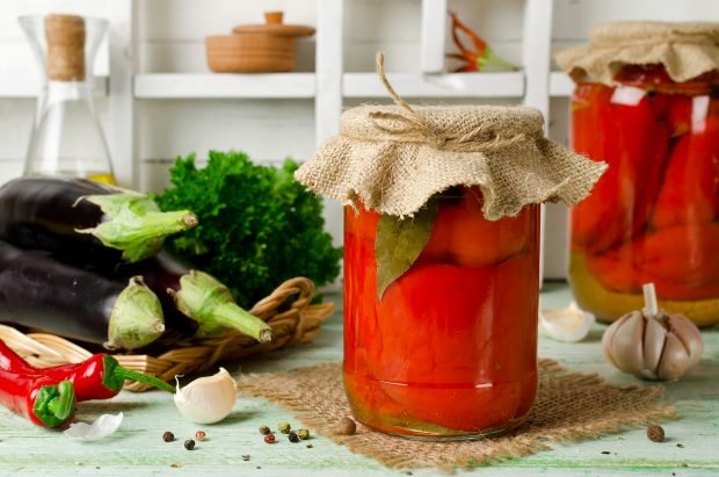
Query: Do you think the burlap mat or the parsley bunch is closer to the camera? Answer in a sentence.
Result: Checking the burlap mat against the parsley bunch, the one with less depth is the burlap mat.
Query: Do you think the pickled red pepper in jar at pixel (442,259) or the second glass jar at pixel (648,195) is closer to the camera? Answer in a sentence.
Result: Checking the pickled red pepper in jar at pixel (442,259) against the second glass jar at pixel (648,195), the one with less depth is the pickled red pepper in jar.
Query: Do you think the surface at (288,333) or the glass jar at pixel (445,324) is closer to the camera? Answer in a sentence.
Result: Checking the surface at (288,333) against the glass jar at pixel (445,324), the one with less depth is the glass jar at pixel (445,324).
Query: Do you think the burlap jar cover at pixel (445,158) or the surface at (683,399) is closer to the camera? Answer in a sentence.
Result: Checking the burlap jar cover at pixel (445,158) against the surface at (683,399), the one with less depth is the burlap jar cover at pixel (445,158).
